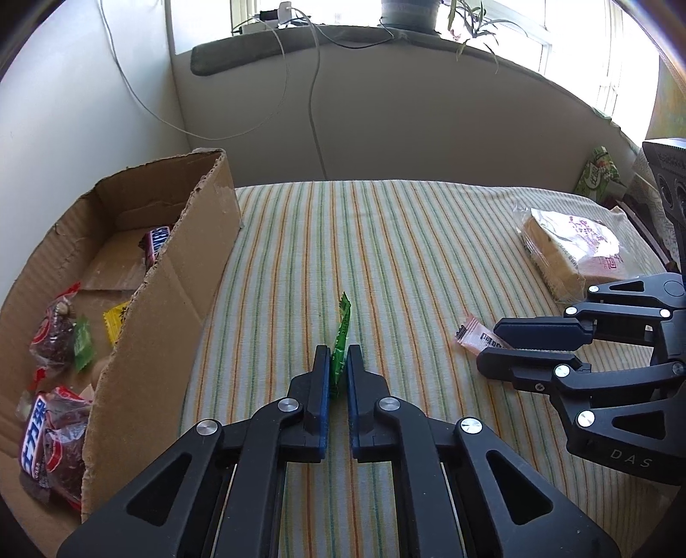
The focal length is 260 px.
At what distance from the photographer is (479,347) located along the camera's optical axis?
12.5 centimetres

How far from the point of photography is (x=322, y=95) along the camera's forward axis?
42.2 centimetres

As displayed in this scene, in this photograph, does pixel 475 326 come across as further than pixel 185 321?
Yes

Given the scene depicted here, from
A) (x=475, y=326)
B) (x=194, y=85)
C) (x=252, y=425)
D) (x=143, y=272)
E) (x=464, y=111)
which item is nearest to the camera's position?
(x=252, y=425)

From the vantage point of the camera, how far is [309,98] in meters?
0.425

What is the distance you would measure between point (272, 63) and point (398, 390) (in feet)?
1.824

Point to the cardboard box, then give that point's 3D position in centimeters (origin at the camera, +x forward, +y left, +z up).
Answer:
(172, 274), at (9.6, 7.0, 0.4)

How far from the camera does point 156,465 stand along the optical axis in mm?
46

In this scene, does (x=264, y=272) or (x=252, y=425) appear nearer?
(x=252, y=425)

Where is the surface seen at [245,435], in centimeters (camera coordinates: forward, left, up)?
(6.3, 2.6, -4.3)

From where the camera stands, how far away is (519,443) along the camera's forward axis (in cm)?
9.2

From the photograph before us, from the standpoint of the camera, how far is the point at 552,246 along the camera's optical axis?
143mm

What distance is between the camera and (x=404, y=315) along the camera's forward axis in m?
0.143

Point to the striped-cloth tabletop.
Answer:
(407,240)

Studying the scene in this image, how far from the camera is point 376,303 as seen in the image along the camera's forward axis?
14.8cm

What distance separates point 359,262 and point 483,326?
0.087 m

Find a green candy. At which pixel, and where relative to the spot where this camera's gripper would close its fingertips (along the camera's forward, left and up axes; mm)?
(341,343), offset (-10, -2, 8)

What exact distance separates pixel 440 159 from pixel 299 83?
14.21 inches

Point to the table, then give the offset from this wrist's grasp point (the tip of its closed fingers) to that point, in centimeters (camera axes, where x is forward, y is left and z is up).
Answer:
[386, 223], offset (6.2, -3.6, 8.1)

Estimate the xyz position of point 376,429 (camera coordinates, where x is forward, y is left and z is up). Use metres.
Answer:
(0.072, -0.012, -0.044)
